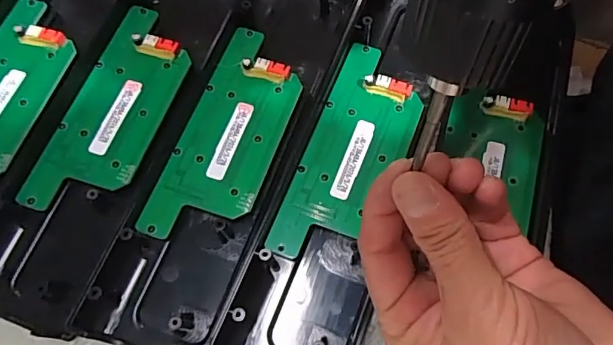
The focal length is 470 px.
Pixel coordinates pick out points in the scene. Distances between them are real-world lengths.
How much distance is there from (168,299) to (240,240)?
4.7 centimetres

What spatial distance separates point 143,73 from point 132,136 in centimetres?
4.2

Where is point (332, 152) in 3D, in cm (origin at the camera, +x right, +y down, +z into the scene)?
(1.5, -1.1, 26.8)

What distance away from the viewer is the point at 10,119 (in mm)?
287

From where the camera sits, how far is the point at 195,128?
278mm

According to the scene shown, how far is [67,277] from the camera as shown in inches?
10.10

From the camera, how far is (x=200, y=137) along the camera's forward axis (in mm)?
276

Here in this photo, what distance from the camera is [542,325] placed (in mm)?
143

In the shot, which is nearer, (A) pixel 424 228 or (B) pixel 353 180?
(A) pixel 424 228

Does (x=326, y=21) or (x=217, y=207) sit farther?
(x=326, y=21)

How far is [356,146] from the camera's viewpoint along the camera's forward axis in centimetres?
26.7

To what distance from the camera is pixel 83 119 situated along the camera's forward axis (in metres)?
0.28

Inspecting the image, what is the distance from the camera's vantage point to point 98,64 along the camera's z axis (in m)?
0.30

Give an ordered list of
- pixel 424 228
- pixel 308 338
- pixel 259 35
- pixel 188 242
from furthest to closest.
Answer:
pixel 259 35
pixel 188 242
pixel 308 338
pixel 424 228

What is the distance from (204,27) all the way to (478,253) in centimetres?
23.4

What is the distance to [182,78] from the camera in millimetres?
292

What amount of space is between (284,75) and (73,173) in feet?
0.43

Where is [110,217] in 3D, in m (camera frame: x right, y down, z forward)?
(-0.104, 0.024, 0.263)

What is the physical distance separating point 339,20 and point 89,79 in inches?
6.27

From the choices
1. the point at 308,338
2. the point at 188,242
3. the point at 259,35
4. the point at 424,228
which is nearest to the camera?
the point at 424,228

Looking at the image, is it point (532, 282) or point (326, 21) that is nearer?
point (532, 282)

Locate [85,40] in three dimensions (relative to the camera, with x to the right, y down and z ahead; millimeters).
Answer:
(-138, -83, 307)

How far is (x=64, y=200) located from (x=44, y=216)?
0.01 m
